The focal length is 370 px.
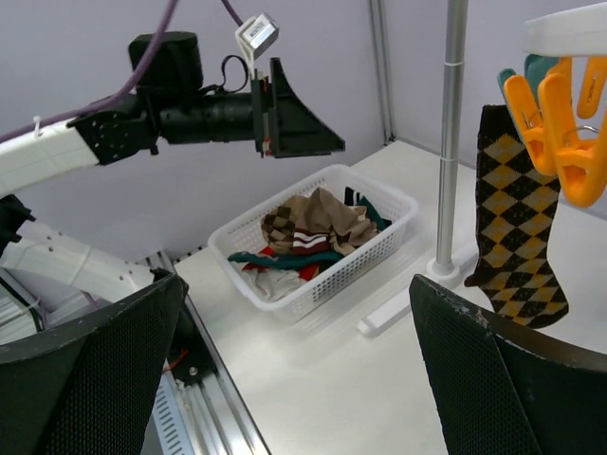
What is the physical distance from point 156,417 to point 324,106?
0.790 meters

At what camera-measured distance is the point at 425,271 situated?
0.682m

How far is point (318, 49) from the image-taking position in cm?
89.2

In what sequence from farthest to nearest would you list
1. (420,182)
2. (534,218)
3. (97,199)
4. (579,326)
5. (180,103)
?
(420,182) > (97,199) > (579,326) > (180,103) > (534,218)

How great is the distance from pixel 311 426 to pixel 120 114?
464 millimetres

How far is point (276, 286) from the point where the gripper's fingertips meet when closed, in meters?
0.560

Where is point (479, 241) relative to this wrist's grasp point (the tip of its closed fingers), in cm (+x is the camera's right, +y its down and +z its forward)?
(18.3, -0.9, 22.8)

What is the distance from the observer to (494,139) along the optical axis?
0.310m

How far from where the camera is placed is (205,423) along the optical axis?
55.4cm

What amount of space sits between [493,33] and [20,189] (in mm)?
828

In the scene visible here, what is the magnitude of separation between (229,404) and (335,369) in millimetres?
172

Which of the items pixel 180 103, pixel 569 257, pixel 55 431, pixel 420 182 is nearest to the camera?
pixel 55 431

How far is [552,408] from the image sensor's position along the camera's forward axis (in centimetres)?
6.7

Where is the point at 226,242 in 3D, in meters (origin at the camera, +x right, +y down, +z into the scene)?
(-0.156, 0.023, 0.751)

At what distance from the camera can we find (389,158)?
100.5cm

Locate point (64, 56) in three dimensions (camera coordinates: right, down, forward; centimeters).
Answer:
(-41.4, -30.2, 63.5)

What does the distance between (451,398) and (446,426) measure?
11 millimetres

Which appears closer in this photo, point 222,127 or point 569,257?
point 222,127

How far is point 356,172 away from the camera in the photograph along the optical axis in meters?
0.798

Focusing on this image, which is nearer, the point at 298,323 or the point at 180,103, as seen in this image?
the point at 180,103

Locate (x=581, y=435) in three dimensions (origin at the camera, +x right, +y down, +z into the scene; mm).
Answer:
(47, 35, 62)

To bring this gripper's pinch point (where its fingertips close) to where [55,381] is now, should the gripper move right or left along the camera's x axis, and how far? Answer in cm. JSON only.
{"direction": "left", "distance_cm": 4.5}

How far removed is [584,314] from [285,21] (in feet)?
2.615

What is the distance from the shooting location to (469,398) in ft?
0.323

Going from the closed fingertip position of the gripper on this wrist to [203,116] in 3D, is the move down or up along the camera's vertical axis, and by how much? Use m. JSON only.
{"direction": "up", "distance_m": 0.143}

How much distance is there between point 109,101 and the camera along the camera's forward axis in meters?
0.390

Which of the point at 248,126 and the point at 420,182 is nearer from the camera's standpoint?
the point at 248,126
